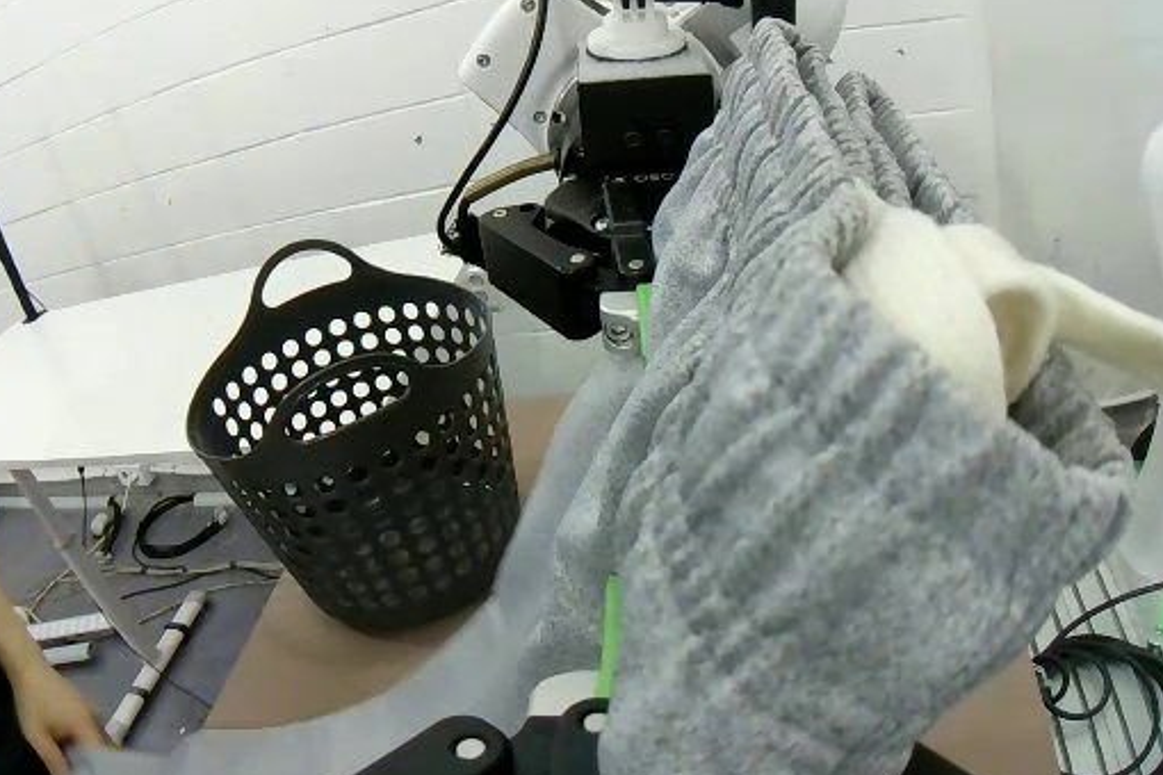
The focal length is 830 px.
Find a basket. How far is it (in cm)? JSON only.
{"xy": [318, 466], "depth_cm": 48.1}
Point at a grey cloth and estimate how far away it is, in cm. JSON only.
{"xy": [833, 543], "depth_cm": 6.4}
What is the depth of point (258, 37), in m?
1.676
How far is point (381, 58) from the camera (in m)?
1.670
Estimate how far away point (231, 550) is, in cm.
211.9
